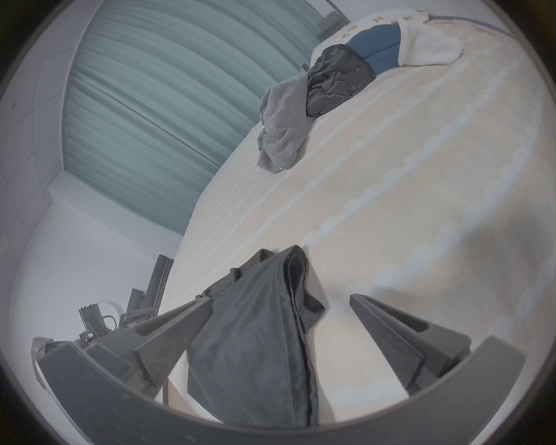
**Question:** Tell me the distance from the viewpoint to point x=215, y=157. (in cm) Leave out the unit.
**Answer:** 143.8

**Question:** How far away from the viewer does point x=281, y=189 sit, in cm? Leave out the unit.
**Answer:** 27.0

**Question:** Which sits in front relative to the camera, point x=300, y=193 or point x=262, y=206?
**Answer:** point x=300, y=193

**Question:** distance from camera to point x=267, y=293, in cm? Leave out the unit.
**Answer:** 15.0

